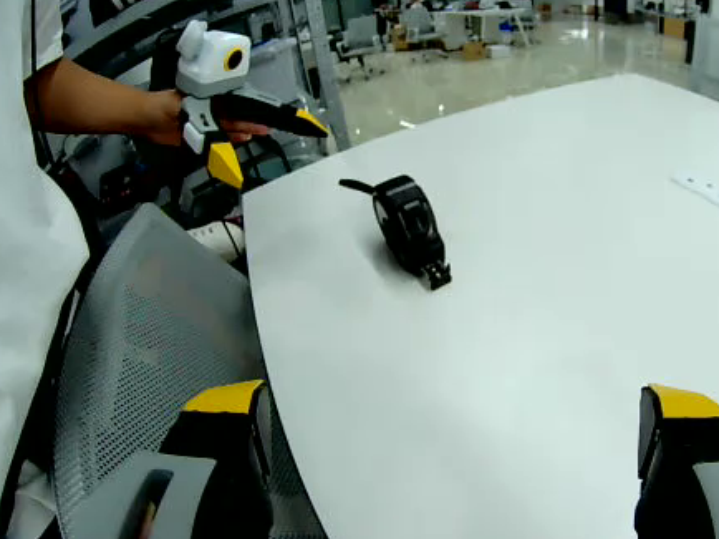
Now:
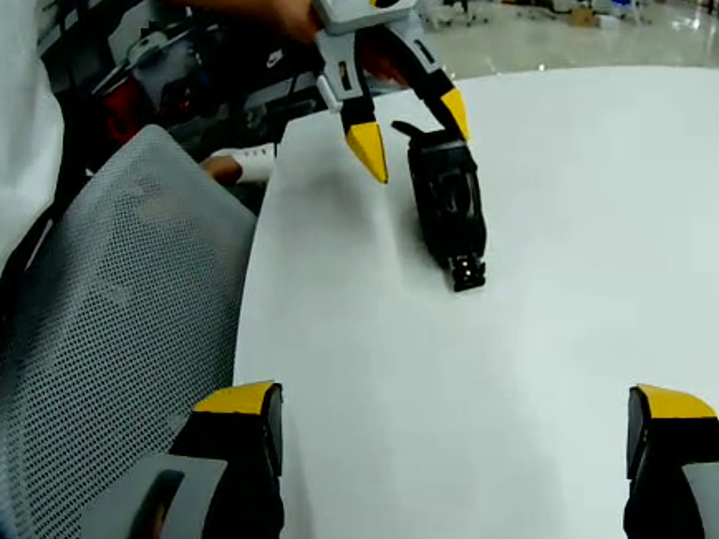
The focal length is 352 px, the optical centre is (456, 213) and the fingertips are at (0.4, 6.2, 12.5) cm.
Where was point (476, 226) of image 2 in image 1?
[436, 241]
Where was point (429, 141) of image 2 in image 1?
[388, 187]
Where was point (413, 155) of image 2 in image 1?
[379, 199]
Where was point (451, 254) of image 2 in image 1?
[422, 265]
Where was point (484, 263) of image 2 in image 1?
[448, 265]
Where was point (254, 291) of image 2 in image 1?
[267, 335]
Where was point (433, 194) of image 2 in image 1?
[402, 223]
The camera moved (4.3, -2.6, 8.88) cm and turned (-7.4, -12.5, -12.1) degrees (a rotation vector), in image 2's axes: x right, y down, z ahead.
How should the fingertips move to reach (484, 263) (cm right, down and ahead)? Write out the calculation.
Same point in image 1: (448, 265)
Lens distortion: small
With the camera's turn undone = (448, 265) rotated by (7.4, 12.5, 12.1) degrees = (519, 225)
Disparity in y = 225 − 263 = -38 px
Pixels from centre = 225 − 213 = 12 px
Depth = (focal length × move down − pixels from centre × move ahead) ÷ disparity = (352 × (-2.6) − 12 × 8.88) ÷ (-38) = (-915.2 − 106.56) ÷ (-38) = -1021.76 ÷ (-38) = 26.9 cm
Right of the camera = (x − centre x) × depth ÷ focal length = (484 − 456) × 26.9 ÷ 352 = 2.1 cm
Down from the camera = (y − centre y) × depth ÷ focal length = (263 − 213) × 26.9 ÷ 352 = 3.8 cm
Offset = (right, down, depth) − fingertips = (2.1, 3.8, 26.9) − (0.4, 6.2, 12.5) = (1.7, -2.4, 14.4) cm
Is that point where the fingertips would close? no
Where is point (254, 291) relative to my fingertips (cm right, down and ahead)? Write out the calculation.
Same point in image 1: (267, 335)
Lens distortion: large, but it has little effect on this depth
With the camera's turn undone = (267, 335) rotated by (7.4, 12.5, 12.1) degrees = (346, 248)
Disparity in x = 346 − 254 = 92 px
Pixels from centre = 346 − 456 = -110 px
Depth = (focal length × move right − pixels from centre × move ahead) ÷ disparity = (352 × 4.3 − (-110) × 8.88) ÷ 92 = (1513.6 − (-976.8)) ÷ 92 = 2490.4 ÷ 92 = 27.1 cm
Right of the camera ≈ -18.0 cm
Down from the camera ≈ 6.9 cm
Offset = (right, down, depth) − fingertips = (-18.0, 6.9, 27.1) − (0.4, 6.2, 12.5) = (-18.4, 0.7, 14.6) cm
Is that point where the fingertips would close? no
